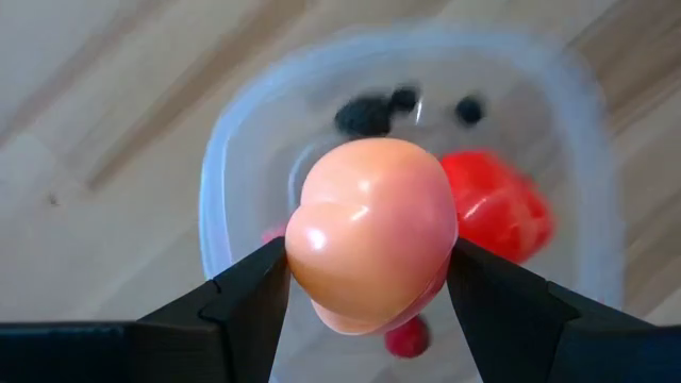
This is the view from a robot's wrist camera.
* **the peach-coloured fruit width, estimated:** 5 cm
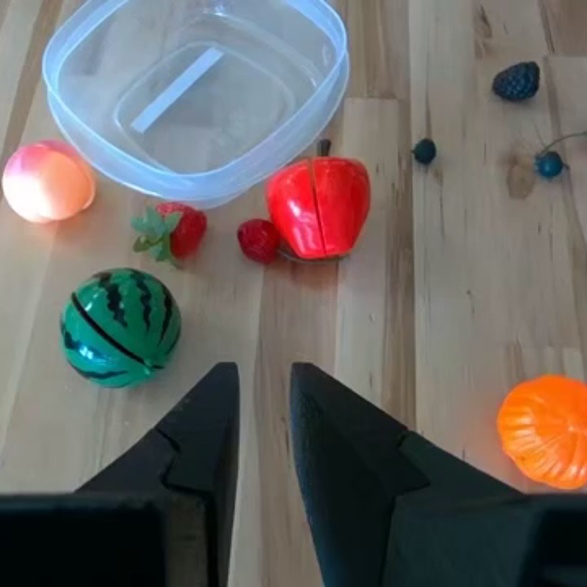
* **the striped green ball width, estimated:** 6 cm
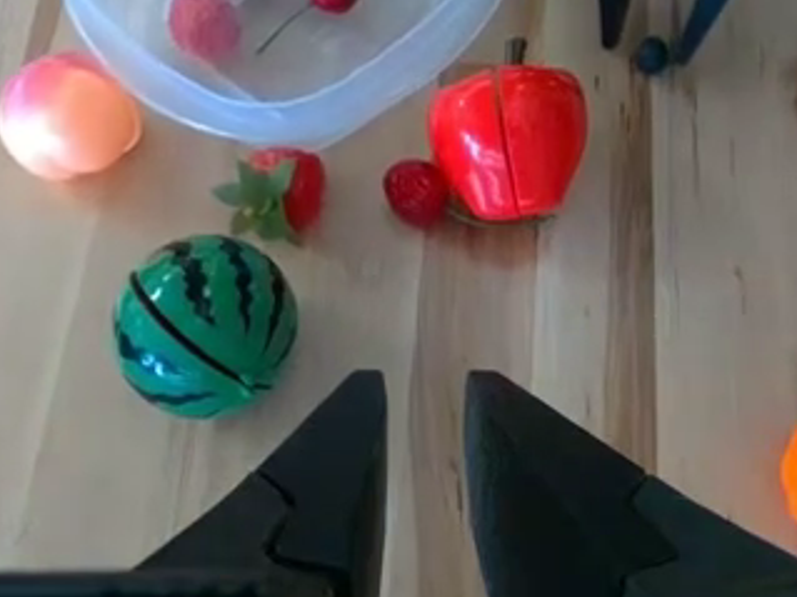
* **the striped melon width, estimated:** 6 cm
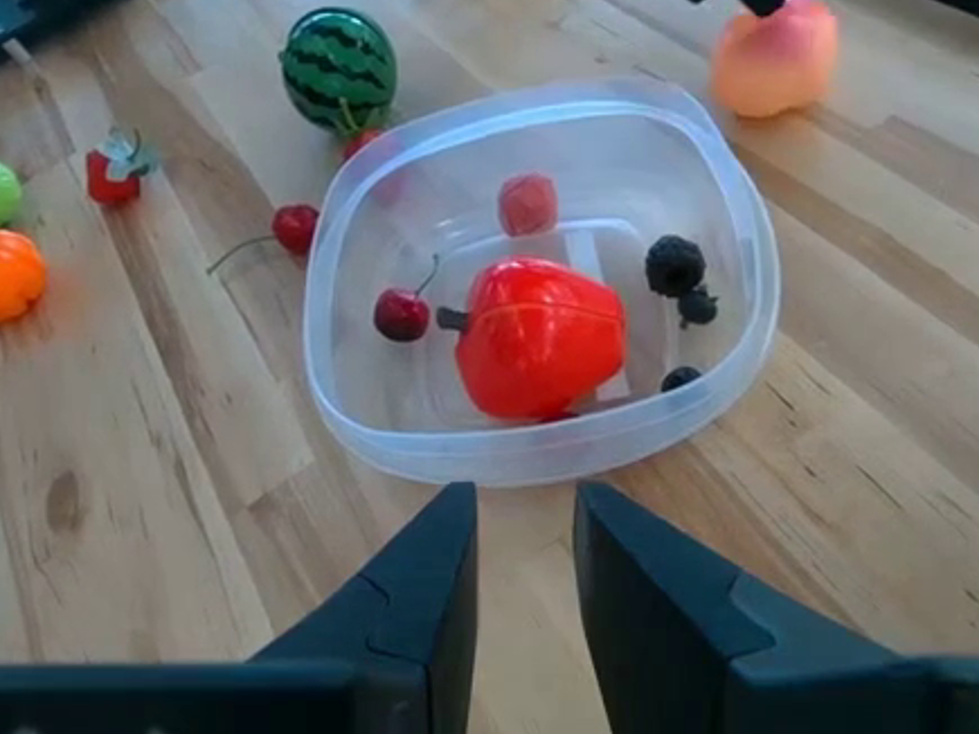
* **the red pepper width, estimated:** 6 cm
